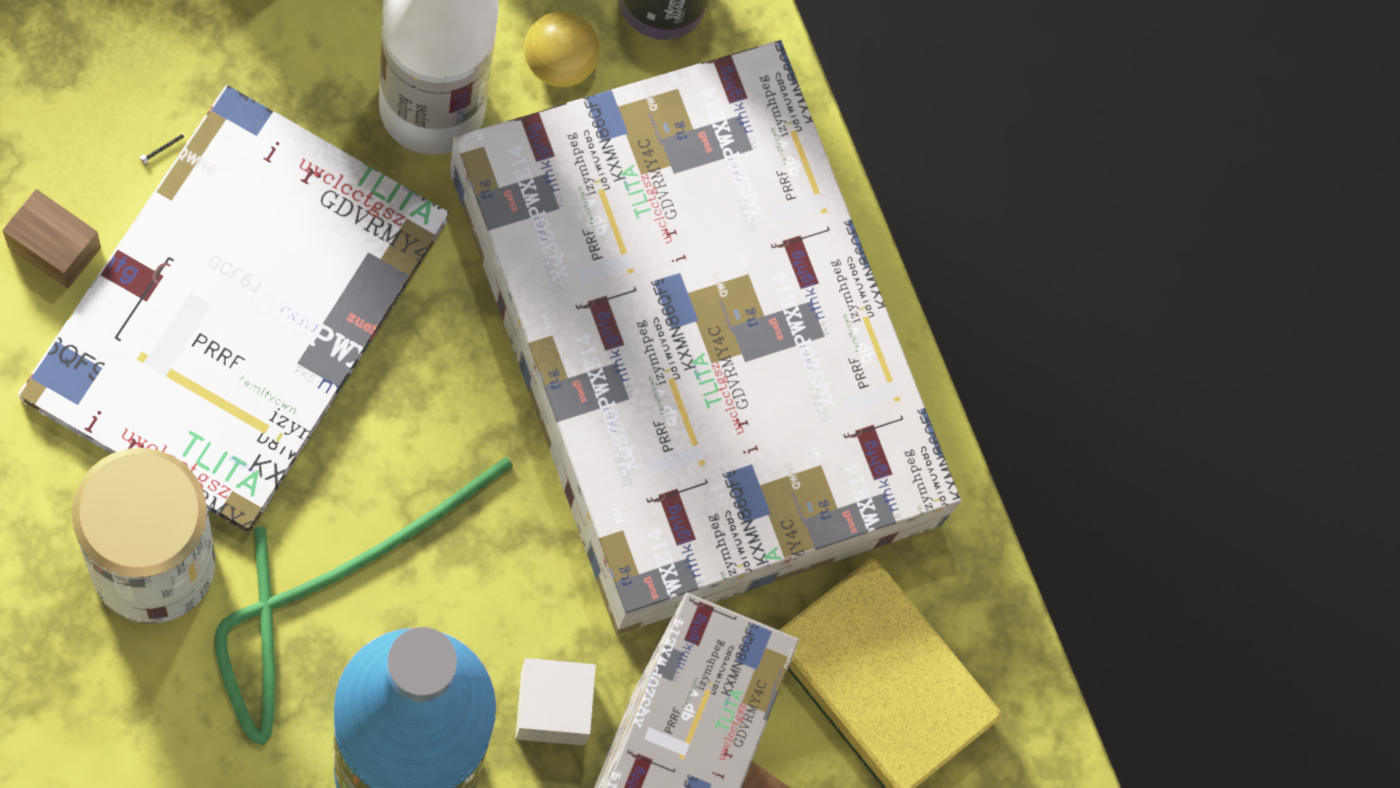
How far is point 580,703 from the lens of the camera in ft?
5.166

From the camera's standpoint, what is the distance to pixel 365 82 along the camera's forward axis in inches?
66.74

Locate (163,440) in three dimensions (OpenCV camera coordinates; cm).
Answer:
(-28.7, 2.5, 161.1)

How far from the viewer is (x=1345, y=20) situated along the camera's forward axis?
2.578 m

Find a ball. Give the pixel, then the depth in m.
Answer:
[562, 49], 1.671 m

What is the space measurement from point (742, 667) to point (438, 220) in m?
0.408

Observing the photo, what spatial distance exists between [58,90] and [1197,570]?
43.83 inches

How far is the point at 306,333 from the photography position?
1.637 meters

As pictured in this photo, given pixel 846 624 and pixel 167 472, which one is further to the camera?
pixel 846 624

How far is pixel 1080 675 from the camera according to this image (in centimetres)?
239.1

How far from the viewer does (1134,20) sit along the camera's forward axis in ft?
8.381

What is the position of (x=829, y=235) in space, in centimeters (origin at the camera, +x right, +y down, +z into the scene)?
(7.1, -8.6, 164.0)

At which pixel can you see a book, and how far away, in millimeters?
(236, 304), 1637 millimeters

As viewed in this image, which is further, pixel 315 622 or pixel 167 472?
pixel 315 622

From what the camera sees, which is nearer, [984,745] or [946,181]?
[984,745]

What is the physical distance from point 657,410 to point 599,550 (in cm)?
8.1

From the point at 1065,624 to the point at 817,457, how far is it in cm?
84.2

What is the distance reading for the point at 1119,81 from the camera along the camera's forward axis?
99.89 inches

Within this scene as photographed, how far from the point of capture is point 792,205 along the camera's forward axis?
5.390ft
